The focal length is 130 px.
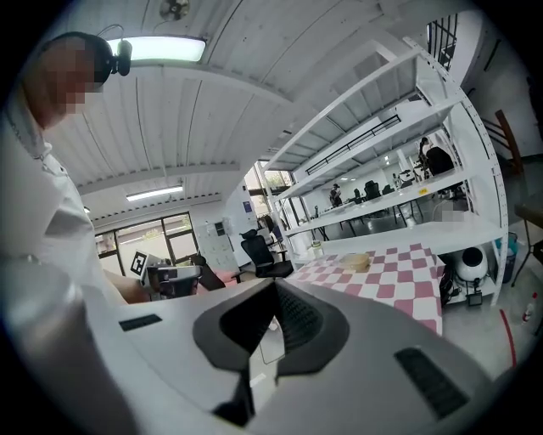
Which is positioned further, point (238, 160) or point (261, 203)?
point (261, 203)

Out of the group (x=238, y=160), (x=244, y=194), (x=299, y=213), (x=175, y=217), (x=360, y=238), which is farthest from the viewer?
(x=299, y=213)

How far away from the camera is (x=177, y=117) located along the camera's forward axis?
122.6 cm

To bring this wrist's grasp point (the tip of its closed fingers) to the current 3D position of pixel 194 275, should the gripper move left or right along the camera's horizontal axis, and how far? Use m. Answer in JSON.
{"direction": "left", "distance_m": 0.166}

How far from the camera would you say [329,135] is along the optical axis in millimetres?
1234

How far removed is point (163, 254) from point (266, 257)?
3.56m

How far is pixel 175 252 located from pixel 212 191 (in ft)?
7.69

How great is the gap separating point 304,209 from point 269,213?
3676 mm

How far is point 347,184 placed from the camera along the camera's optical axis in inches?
206.53

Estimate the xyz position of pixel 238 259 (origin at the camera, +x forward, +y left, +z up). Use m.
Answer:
(3.953, 1.132, -1.386)

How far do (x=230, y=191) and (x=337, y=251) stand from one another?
369.6 cm

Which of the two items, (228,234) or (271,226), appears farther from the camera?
(271,226)

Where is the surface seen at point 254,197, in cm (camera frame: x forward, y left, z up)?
(532.6, 83.3, 80.4)

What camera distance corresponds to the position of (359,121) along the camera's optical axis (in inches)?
40.59

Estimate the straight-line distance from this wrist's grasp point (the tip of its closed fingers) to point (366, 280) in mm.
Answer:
595

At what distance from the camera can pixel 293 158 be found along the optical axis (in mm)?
1564

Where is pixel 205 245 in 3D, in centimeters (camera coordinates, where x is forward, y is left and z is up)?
(345.7, 199.4, -83.3)

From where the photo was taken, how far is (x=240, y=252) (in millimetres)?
4058

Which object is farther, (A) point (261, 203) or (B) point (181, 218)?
(A) point (261, 203)

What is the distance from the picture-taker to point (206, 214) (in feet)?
13.24

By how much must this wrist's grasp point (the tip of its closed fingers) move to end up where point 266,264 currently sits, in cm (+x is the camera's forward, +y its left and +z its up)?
(149.9, 8.5, -57.0)

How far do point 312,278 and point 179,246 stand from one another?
4386mm

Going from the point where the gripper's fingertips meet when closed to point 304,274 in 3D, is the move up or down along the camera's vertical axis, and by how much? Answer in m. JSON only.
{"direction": "down", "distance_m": 0.329}

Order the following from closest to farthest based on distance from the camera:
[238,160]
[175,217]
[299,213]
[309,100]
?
[309,100] < [238,160] < [175,217] < [299,213]

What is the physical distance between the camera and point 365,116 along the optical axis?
0.97 m

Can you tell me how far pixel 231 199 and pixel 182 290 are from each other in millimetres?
4711

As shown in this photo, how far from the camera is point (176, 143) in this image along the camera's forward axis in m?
1.61
